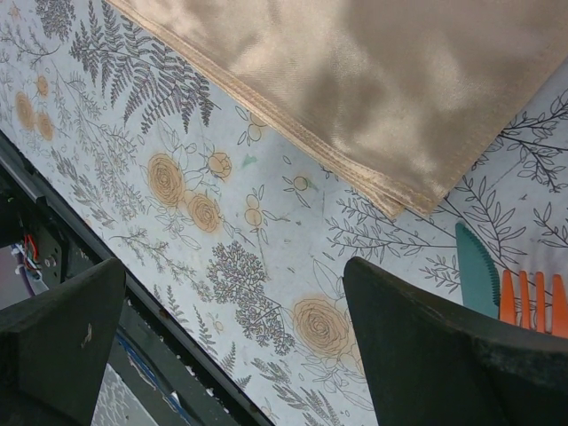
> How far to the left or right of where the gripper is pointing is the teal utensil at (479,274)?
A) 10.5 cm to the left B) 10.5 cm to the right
B
